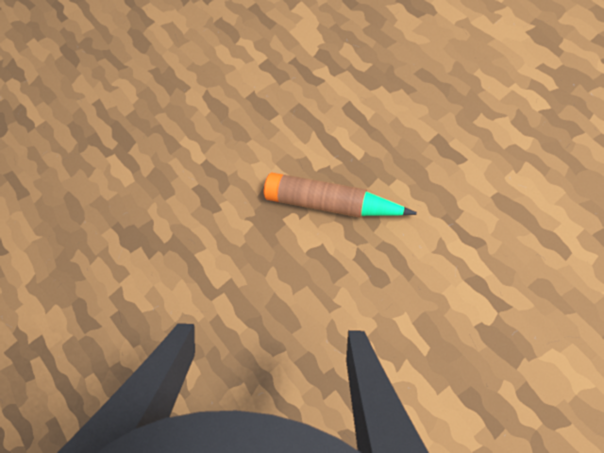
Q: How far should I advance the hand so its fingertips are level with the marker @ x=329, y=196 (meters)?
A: 0.126 meters
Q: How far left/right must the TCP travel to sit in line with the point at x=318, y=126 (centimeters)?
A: right: 2.0 centimeters
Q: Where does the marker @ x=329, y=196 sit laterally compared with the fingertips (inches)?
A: right: 1.0 inches
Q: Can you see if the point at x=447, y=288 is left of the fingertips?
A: nope
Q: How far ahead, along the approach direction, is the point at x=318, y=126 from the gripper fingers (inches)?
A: 6.8 inches
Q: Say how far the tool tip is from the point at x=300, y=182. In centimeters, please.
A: 13.8 centimeters
